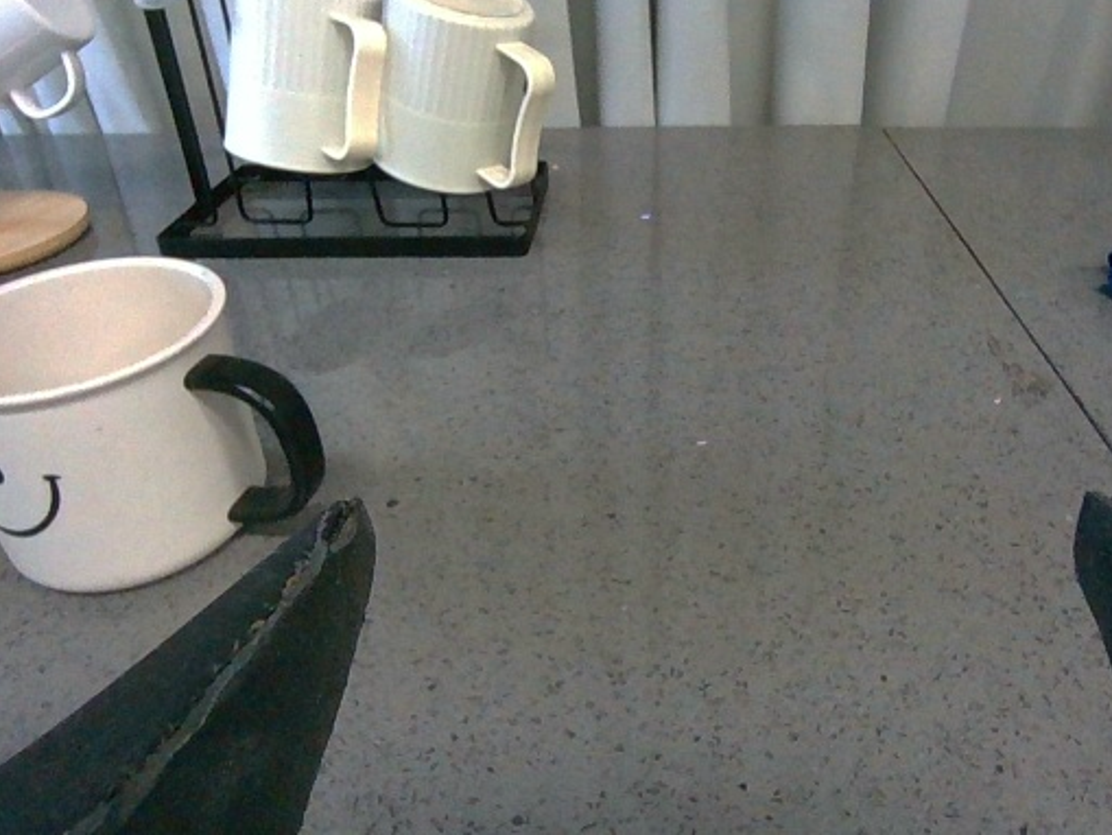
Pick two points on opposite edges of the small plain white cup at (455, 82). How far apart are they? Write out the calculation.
Real size ~ 8.7 cm
Opposite edges: (385, 79), (553, 88)
Size in the image = sqrt((553 - 385)**2 + (88 - 79)**2) = 168 px
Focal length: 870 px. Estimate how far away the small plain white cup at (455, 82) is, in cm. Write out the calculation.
Depth = focal length * real size / size in the image = 870 * 8.7 / 168 = 45.1 cm
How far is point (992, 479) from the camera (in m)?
0.340
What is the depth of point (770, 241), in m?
0.532
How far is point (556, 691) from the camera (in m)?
0.261
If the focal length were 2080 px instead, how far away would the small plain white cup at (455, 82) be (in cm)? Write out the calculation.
Depth = focal length * real size / size in the image = 2080 * 8.7 / 168 = 107.7 cm
